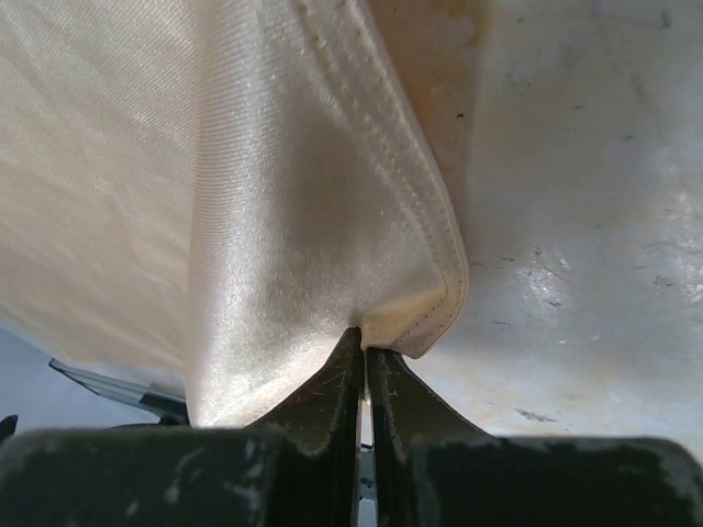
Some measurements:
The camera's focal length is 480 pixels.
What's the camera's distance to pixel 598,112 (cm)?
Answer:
Roughly 6.4 cm
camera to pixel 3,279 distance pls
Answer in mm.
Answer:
Roughly 329 mm
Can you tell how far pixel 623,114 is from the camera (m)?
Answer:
Roughly 0.063 m
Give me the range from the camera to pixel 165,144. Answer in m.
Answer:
Roughly 0.123 m
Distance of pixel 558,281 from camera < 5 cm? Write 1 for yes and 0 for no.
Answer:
0
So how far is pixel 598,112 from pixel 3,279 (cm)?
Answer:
Roughly 37.7 cm
